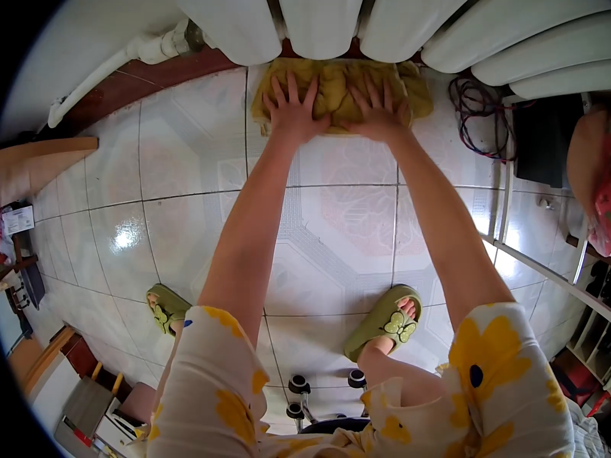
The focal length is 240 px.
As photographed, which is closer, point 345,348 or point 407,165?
point 407,165

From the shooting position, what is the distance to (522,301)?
53.0cm

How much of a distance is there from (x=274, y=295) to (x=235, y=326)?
1.160 feet

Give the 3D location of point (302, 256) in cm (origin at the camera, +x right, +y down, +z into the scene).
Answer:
(-0.7, 5.8, 49.2)

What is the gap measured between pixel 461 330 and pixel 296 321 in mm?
442

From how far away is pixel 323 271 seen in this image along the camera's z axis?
500 mm

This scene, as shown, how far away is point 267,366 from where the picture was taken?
0.603 m

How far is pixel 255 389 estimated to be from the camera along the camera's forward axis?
18.2 cm

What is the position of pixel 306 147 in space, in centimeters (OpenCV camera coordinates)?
(-0.1, -15.5, 43.5)

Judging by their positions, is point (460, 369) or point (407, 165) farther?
point (407, 165)

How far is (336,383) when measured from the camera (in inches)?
24.35

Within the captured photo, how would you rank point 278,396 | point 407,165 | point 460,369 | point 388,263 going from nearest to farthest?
point 460,369
point 407,165
point 388,263
point 278,396

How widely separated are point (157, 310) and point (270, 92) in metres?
0.565

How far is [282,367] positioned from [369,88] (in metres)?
0.735

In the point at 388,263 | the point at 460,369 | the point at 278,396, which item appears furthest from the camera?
the point at 278,396

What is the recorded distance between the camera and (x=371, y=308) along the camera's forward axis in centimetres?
52.4

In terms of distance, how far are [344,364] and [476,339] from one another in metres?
0.546

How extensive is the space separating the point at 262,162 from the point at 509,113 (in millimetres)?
544

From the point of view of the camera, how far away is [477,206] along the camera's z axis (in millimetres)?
450

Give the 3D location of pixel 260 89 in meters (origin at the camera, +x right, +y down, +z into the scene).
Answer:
(-0.098, -0.272, 0.399)

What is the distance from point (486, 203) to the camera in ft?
1.468

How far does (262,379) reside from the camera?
0.624ft

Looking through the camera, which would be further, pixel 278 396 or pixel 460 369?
pixel 278 396
